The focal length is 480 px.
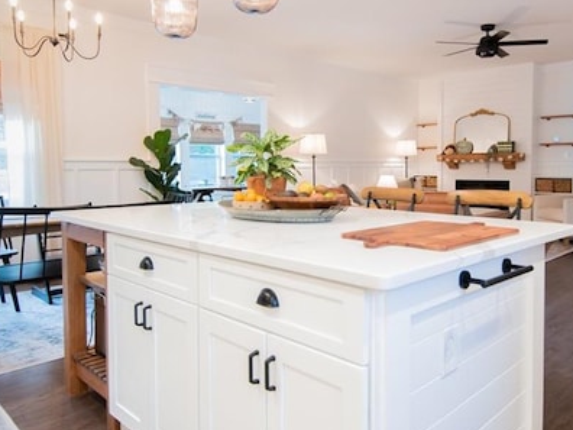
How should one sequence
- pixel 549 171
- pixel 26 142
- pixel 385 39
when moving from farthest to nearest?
pixel 549 171 → pixel 385 39 → pixel 26 142

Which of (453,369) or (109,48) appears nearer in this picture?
(453,369)

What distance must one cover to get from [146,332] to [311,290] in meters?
0.90

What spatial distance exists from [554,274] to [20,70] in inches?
215

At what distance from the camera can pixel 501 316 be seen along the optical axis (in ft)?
4.59

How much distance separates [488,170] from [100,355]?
23.9ft

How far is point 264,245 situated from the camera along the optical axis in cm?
136

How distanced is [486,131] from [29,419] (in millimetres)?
7600

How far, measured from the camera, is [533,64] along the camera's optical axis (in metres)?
7.21

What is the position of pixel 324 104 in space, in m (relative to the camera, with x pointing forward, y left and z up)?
(7.39, -0.61, 1.72)

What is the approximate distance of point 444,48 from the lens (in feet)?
20.7

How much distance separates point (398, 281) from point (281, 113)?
19.9ft

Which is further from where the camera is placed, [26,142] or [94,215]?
[26,142]

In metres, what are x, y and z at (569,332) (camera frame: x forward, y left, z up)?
(3.04, -1.88, -0.78)

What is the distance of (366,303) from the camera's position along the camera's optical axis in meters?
1.01

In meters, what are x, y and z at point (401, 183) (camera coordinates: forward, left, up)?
(8.17, -2.01, 0.56)

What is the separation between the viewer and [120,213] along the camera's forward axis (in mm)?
2373

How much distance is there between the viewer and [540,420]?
5.23 feet

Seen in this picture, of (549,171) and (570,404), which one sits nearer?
(570,404)

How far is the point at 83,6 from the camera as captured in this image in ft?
16.1

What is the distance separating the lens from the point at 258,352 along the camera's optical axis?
4.28 ft

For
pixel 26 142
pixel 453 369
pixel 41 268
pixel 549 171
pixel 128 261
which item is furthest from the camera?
pixel 549 171

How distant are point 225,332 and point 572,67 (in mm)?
7775
